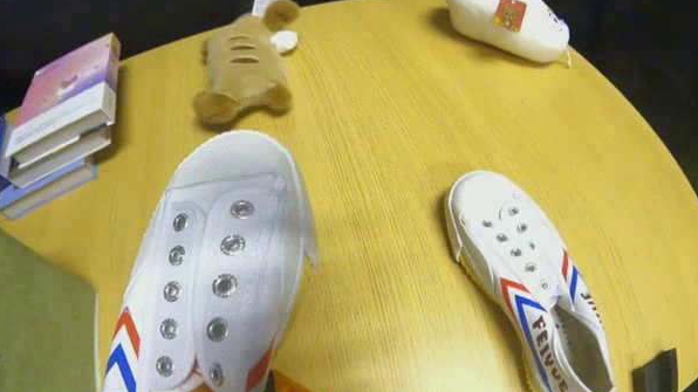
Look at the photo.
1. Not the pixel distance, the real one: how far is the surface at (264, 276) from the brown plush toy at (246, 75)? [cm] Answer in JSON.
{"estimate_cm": 35.9}
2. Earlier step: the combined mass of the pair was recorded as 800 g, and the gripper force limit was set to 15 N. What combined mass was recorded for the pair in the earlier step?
The recorded combined mass was 800 g.
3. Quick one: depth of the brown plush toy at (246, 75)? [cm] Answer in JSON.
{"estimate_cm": 42.2}
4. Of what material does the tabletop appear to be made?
Wood or wood veneer
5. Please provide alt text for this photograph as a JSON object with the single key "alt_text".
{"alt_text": "Two white shoes with red and blue stripes on a curved wooden table, with a brown plush toy and a stack of books nearby."}
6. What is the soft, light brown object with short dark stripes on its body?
It appears to be a plush toy.
